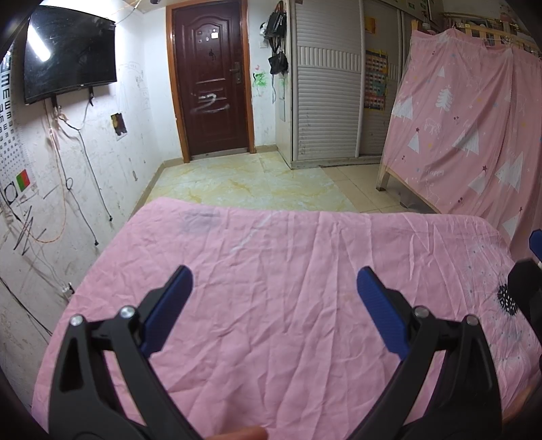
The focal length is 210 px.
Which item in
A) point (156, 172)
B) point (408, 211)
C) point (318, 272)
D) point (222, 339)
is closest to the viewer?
point (222, 339)

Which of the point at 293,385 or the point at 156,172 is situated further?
the point at 156,172

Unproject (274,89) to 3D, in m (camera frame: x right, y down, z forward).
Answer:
(0.011, -1.343, 1.976)

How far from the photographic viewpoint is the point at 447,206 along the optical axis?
1.001 meters

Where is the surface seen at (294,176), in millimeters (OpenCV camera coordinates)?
(201, -364, 1977)

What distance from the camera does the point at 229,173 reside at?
81.61 inches

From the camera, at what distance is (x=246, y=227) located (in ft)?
0.774

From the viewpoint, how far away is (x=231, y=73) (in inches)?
75.07

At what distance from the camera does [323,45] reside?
1378 millimetres

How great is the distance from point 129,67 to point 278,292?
2.197 meters

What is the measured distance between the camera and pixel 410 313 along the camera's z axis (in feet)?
0.205

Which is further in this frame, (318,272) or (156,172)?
(156,172)

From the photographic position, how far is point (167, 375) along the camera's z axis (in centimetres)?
10.2

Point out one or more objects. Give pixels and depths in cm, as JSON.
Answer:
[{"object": "pink sheet", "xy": [271, 271], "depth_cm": 18.7}]

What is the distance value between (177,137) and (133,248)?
2.406 metres

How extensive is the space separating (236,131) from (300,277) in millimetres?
2432

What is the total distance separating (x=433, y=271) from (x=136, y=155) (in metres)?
2.110

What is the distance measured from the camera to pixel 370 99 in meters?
1.799
